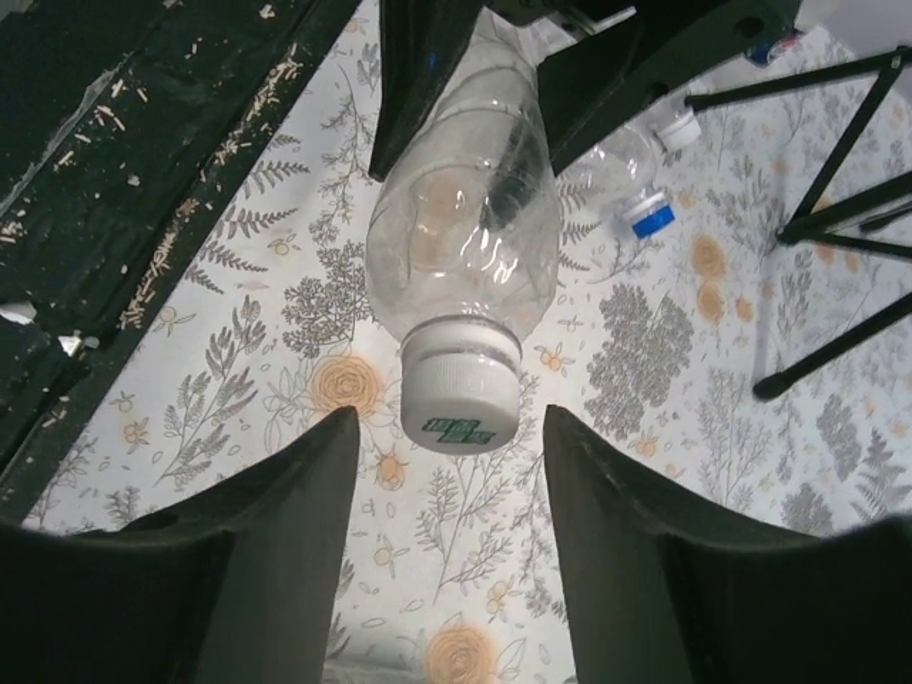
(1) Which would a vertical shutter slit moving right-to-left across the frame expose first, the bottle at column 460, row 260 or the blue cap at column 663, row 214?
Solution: the blue cap
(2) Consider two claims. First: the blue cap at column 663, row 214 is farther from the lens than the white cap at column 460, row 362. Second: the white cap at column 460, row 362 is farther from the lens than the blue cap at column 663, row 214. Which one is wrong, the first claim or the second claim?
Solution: the second claim
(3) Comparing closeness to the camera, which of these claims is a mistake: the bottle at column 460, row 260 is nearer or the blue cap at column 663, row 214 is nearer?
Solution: the blue cap is nearer
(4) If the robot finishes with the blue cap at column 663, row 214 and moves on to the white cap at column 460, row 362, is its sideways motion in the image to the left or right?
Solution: left
